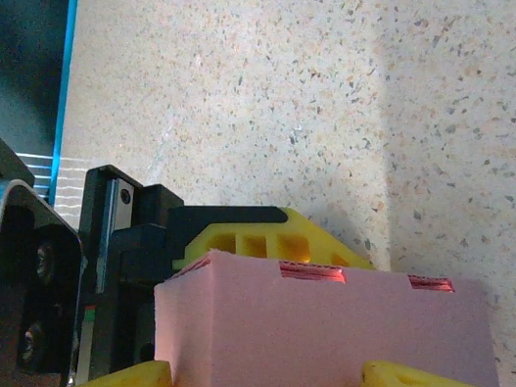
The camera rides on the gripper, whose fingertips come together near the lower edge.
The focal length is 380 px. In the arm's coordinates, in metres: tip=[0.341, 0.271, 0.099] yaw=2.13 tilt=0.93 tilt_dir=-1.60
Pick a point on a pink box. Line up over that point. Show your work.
Pink box: pixel (318, 342)
Going straight down, the gripper lands at: (432, 324)
Error right in the picture ≈ 0.011 m, ignoring height (the point only appears left of the landing spot because of the viewpoint)
Error up in the picture ≈ 0.011 m, ignoring height (the point only appears below the landing spot because of the viewpoint)
Picture right, in the arm's axes = (cos(yaw), sin(yaw)) = (cos(2.13), sin(2.13)) = (-0.531, 0.848)
Picture up, in the arm's axes = (-sin(yaw), cos(yaw)) = (-0.848, -0.531)
Move = error right · picture right + error up · picture up = 0.011 · (-0.531, 0.848) + 0.011 · (-0.848, -0.531) = (-0.015, 0.003) m
New position = tip + move = (0.341, 0.271) + (-0.015, 0.003) = (0.326, 0.274) m
Length of the move = √((-0.015)² + 0.003²) = 0.015 m
Already lined up (within 0.02 m)? 0.015 < 0.02, so yes
